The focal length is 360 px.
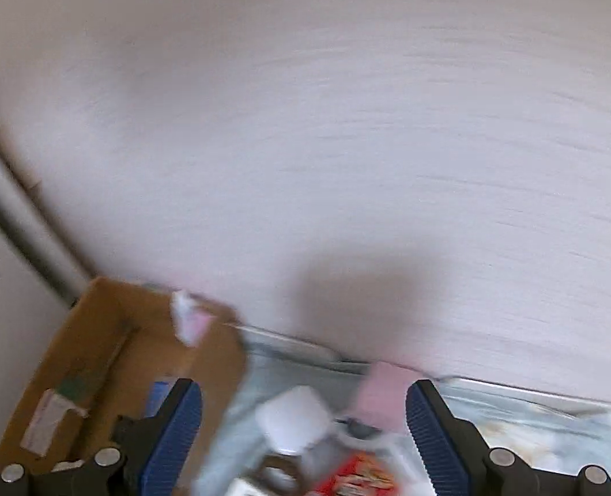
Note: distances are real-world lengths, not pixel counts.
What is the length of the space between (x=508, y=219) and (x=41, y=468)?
0.471 meters

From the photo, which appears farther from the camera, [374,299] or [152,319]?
[152,319]

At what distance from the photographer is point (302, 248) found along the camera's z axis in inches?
8.57

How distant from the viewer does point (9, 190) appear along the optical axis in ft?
0.905

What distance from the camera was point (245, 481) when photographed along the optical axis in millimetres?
238

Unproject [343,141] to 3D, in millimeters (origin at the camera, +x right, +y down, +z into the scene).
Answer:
(17, -48, 153)

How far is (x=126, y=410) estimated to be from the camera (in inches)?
12.46

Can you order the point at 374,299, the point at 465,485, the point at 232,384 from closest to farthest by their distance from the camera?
the point at 465,485
the point at 374,299
the point at 232,384

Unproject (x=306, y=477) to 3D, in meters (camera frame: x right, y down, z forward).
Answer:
(0.001, 0.183, 0.241)

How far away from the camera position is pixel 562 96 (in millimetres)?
95

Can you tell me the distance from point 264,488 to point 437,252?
0.732 feet

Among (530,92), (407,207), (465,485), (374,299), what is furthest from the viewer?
(374,299)

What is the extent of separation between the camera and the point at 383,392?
0.825 ft

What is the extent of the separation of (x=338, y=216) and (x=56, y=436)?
0.374 meters

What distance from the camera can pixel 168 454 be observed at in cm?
7.3

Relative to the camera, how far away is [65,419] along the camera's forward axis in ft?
0.955

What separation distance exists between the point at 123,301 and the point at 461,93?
372 millimetres

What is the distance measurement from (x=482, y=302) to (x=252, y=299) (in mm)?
176

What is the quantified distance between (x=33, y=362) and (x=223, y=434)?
0.277 m

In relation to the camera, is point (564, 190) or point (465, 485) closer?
point (465, 485)

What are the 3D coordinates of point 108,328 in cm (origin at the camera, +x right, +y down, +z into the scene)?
(-23.1, 8.8, 36.1)

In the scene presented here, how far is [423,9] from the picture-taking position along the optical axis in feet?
0.316

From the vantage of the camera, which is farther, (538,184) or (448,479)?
(538,184)
